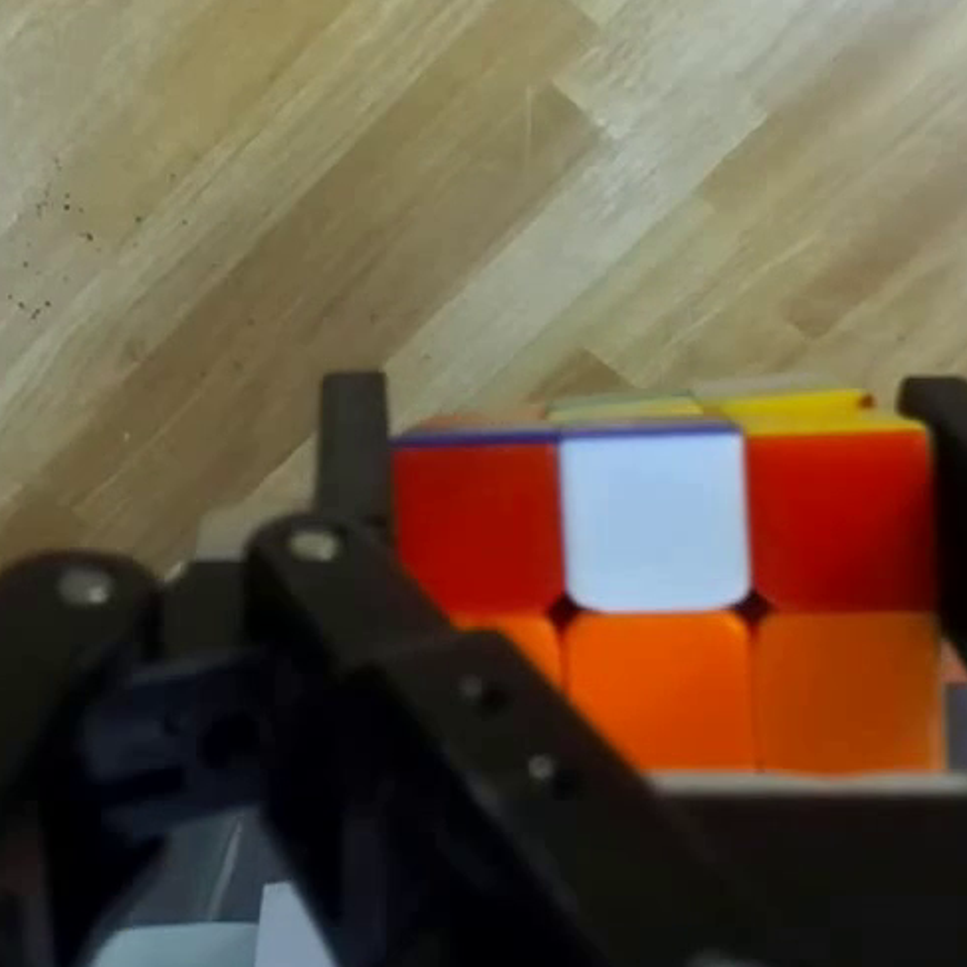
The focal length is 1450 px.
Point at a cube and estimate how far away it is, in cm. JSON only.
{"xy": [654, 478], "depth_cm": 14.7}
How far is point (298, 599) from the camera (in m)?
0.11
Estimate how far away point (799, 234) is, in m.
0.41
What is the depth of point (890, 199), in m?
0.41
